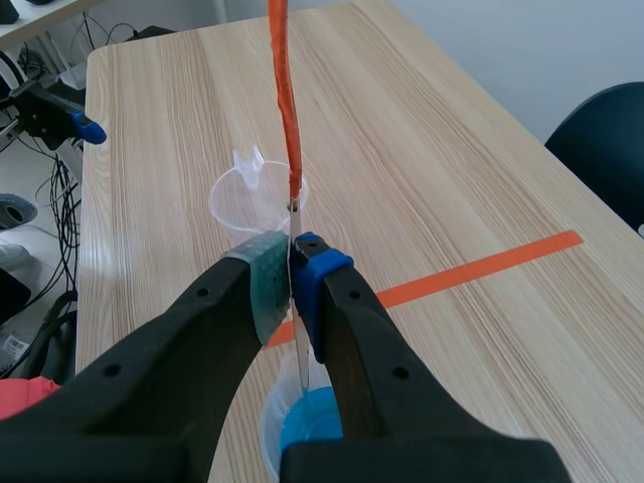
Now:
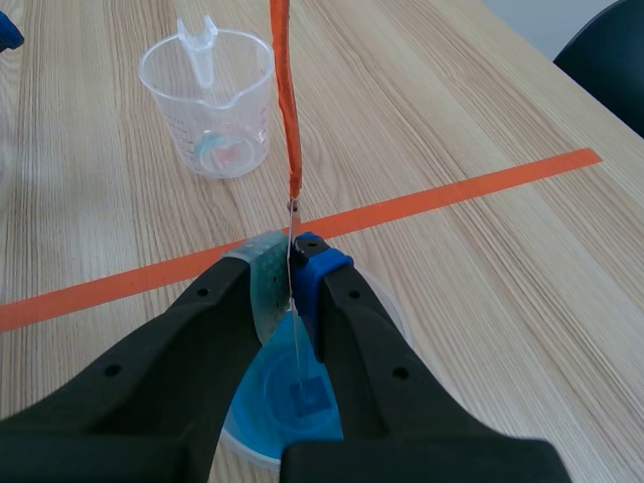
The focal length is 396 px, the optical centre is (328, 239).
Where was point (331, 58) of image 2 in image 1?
[353, 154]
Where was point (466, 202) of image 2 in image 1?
[463, 285]
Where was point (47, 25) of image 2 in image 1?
[127, 135]
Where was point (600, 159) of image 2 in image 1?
[581, 240]
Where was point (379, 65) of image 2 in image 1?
[393, 158]
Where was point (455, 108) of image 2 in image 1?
[457, 196]
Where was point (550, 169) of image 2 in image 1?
[537, 252]
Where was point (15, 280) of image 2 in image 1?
hidden
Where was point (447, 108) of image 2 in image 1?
[450, 197]
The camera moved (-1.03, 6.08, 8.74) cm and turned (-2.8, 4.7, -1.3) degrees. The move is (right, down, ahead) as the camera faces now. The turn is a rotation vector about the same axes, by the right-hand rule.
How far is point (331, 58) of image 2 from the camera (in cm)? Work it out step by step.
In image 1: (353, 154)
Lens distortion: small
With the camera's turn undone = (353, 154) rotated by (2.8, -4.7, 1.3) degrees = (323, 134)
Disparity in y = 134 - 58 = 76 px
Pixels from centre = 134 - 239 = -105 px
Depth = (focal length * move down - pixels from centre * move ahead) / disparity = (396 * 6.08 - (-105) * 8.74) / 76 = (2407.68 - (-917.7)) / 76 = 3325.38 / 76 = 43.8 cm
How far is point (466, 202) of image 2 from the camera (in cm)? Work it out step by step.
In image 1: (463, 285)
Lens distortion: small
With the camera's turn undone = (463, 285) rotated by (2.8, -4.7, 1.3) degrees = (426, 267)
Disparity in y = 267 - 202 = 65 px
Pixels from centre = 267 - 239 = 28 px
Depth = (focal length * move down - pixels from centre * move ahead) / disparity = (396 * 6.08 - 28 * 8.74) / 65 = (2407.68 - 244.72) / 65 = 2162.96 / 65 = 33.3 cm
